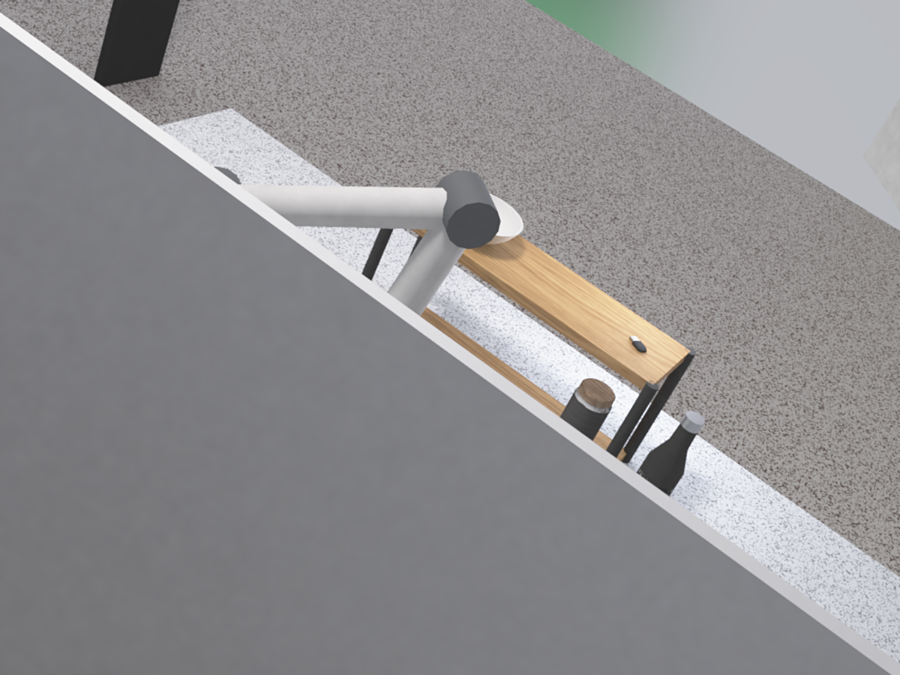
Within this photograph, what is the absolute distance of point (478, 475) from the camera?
113.0cm

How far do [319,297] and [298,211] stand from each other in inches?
26.93

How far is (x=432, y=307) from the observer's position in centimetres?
224.8

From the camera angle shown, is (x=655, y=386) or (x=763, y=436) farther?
(x=763, y=436)

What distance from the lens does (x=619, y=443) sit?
74.73 inches

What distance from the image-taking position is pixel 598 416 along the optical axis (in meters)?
1.94

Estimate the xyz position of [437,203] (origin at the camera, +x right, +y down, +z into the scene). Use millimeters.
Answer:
(-17, -189, 1785)

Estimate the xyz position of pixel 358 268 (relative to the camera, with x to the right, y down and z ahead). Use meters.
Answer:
(-0.164, -0.122, 2.256)

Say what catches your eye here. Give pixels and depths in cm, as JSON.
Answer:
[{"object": "USB stick", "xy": [637, 344], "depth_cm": 191.2}]

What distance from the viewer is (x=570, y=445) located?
1069 millimetres

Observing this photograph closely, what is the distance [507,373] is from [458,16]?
4063 millimetres

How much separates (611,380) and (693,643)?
4.037 feet

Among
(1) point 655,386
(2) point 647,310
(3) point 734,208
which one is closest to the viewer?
(1) point 655,386

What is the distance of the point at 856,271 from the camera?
525.2 centimetres

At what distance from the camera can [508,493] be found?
3.671ft

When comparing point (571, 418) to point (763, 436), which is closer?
point (571, 418)

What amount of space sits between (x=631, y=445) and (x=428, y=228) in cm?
53.6

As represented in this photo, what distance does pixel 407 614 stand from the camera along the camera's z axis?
1.23 metres
